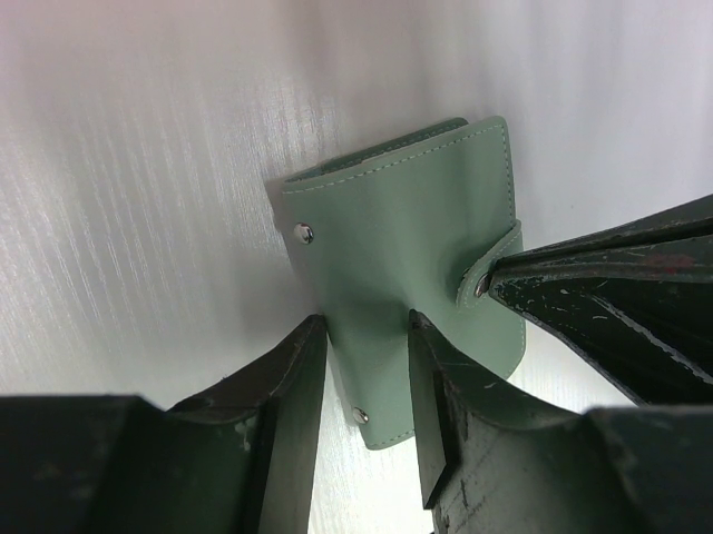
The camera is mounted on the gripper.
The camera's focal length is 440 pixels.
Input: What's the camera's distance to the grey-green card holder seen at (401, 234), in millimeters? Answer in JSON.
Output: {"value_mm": 139}
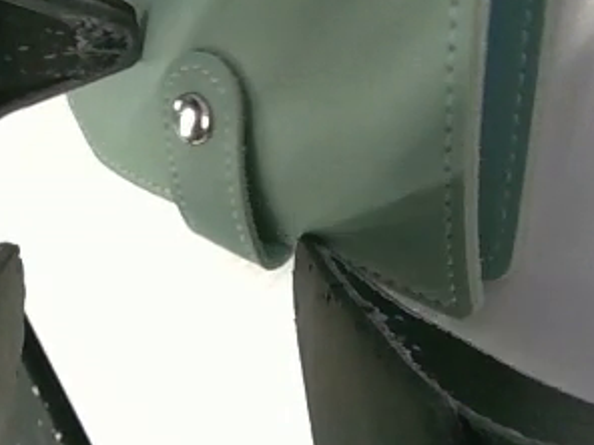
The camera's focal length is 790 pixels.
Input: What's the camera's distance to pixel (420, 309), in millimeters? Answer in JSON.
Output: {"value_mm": 139}
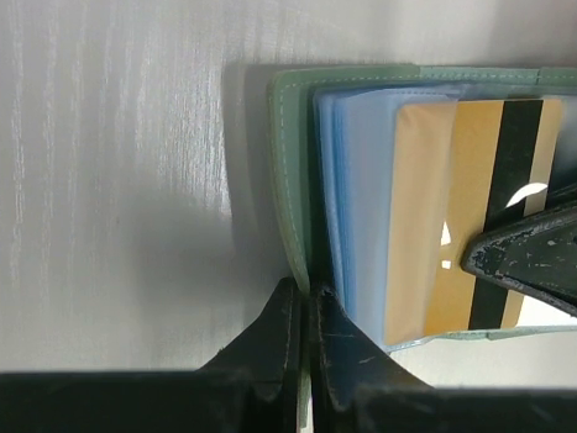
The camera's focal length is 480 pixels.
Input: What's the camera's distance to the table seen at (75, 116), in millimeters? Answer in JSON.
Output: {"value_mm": 108}
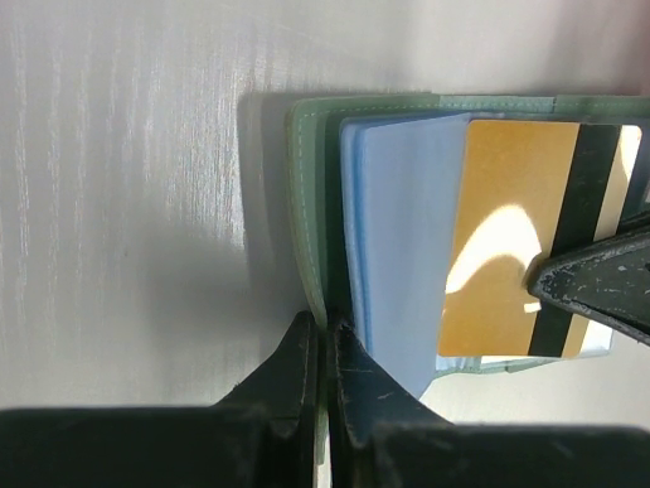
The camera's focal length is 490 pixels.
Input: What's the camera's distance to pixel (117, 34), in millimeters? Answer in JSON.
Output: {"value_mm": 102}
